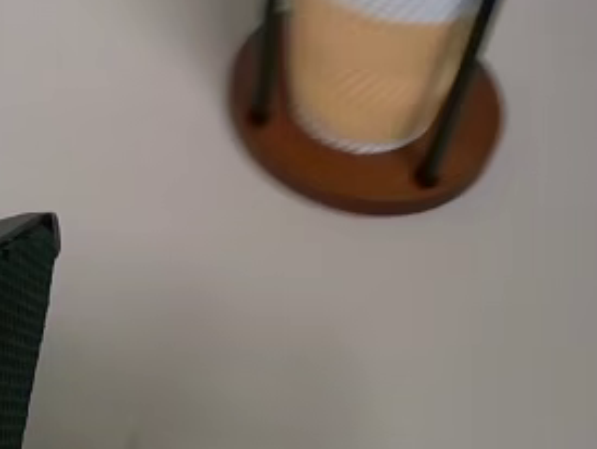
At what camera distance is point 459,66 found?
0.911 feet

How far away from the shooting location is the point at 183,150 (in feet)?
1.01

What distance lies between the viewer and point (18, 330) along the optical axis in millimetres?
89

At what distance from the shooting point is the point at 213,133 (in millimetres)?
313

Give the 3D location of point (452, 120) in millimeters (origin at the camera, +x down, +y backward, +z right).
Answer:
(-35, -289, 51)

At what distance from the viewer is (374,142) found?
1.000 ft

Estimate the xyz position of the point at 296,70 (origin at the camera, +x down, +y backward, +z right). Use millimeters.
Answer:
(-54, -298, -1)

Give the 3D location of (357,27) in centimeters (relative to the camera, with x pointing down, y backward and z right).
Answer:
(-6.1, -26.2, 1.8)

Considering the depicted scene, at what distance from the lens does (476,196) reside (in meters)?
0.31

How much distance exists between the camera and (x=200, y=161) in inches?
12.04

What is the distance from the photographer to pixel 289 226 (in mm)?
296

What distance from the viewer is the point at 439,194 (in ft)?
0.99
